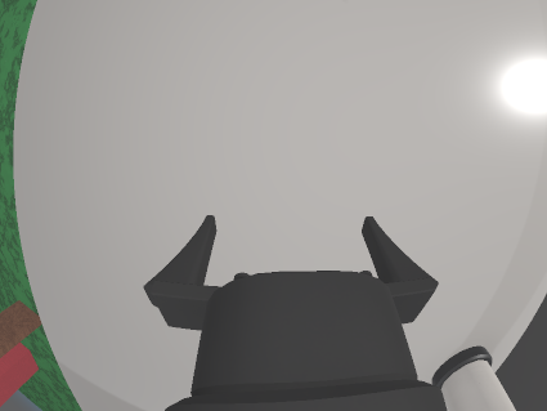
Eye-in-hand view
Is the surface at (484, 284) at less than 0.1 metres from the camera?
No.

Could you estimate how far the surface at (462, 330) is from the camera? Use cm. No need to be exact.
25 centimetres.

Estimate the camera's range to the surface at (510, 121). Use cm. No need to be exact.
18 centimetres.

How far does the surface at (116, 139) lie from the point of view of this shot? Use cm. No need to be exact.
23 centimetres.

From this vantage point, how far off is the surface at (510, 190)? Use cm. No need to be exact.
20 centimetres.

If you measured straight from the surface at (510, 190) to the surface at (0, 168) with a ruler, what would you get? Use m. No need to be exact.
2.05 metres.

